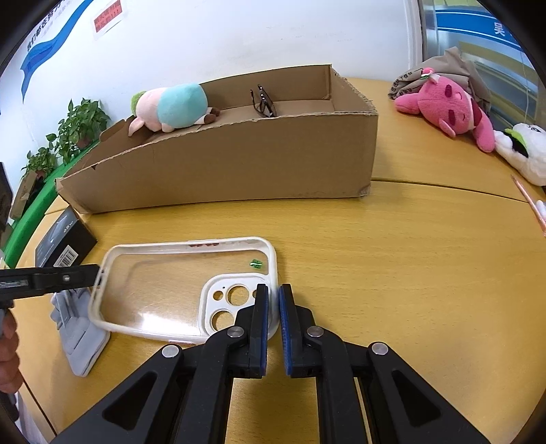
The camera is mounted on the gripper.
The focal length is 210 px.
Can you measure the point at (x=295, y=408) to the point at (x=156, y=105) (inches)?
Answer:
Looks like 19.4 inches.
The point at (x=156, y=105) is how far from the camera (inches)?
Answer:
The depth is 12.7 inches.
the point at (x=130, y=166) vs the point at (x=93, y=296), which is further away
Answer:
The point at (x=130, y=166) is further.
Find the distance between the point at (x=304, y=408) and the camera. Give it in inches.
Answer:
The depth is 3.2 inches.
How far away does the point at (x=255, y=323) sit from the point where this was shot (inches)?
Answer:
Its depth is about 3.3 inches.
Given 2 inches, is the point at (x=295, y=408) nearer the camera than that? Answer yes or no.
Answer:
No
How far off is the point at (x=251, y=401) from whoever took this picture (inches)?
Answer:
It's 3.5 inches away.
